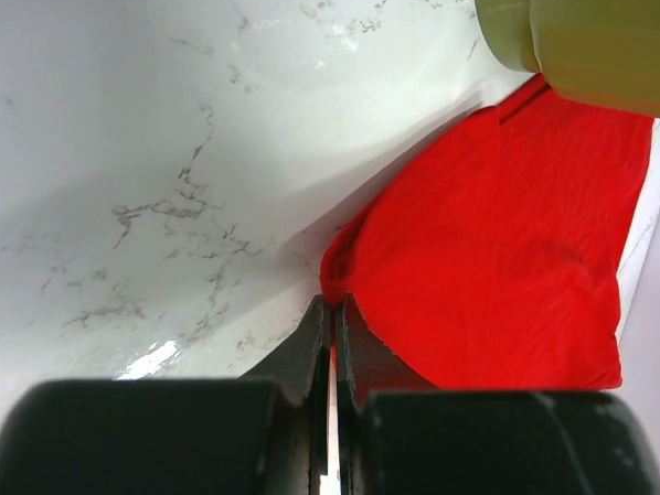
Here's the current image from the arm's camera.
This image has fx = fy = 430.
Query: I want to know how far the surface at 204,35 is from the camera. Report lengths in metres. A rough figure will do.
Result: 0.11 m
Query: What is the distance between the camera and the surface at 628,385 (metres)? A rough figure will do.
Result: 0.69 m
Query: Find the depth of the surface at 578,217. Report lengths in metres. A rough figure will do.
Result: 0.29 m
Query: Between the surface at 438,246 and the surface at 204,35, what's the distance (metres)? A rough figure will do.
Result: 0.13 m
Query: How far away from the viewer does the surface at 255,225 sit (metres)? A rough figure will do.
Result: 0.14 m
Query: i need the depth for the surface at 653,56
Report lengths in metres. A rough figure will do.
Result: 0.13 m
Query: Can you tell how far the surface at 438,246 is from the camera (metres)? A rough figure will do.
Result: 0.20 m
